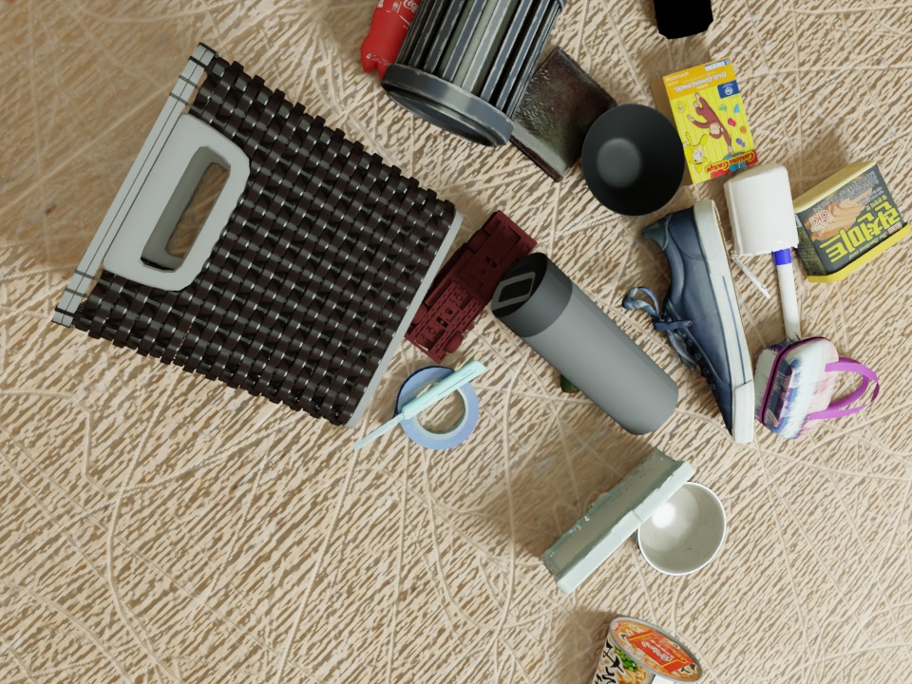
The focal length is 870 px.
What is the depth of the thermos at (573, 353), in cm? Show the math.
Edges: (507, 271), (663, 424)
True span across the view ≈ 24.0 cm
Span in the image = sqrt((663 - 507)^2 + (424 - 271)^2) = 219 px
Depth = focal length * true span / span in the image = 870 * 24.0 / 219 = 95.3 cm
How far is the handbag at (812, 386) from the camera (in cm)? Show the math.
Edges: (754, 386), (879, 386)
True span across the view ≈ 15.8 cm
Span in the image = 879 - 754 = 125 px
Depth = focal length * true span / span in the image = 870 * 15.8 / 125 = 110.0 cm
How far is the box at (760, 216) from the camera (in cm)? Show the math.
Edges: (755, 165), (769, 253)
True span across the view ≈ 10.7 cm
Span in the image = sqrt((769 - 755)^2 + (253 - 165)^2) = 89 px
Depth = focal length * true span / span in the image = 870 * 10.7 / 89 = 104.6 cm
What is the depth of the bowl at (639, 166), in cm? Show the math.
Edges: (632, 103), (632, 216)
True span across the view ≈ 12.9 cm
Span in the image = 216 - 103 = 113 px
Depth = focal length * true span / span in the image = 870 * 12.9 / 113 = 99.3 cm
